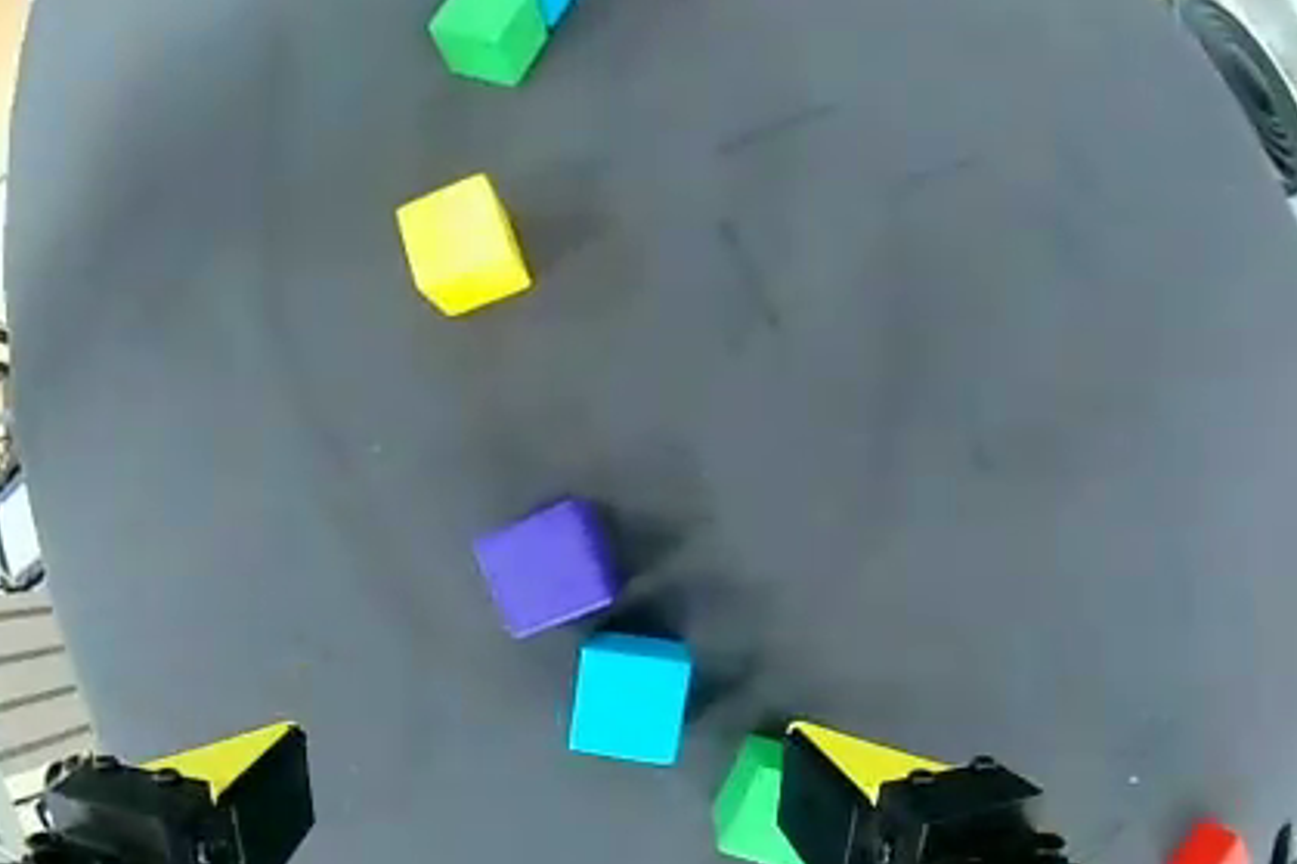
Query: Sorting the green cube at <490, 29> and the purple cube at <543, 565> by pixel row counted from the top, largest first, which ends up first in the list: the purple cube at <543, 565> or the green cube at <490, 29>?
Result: The purple cube
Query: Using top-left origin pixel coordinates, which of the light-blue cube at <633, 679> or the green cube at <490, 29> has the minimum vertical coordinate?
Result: The green cube
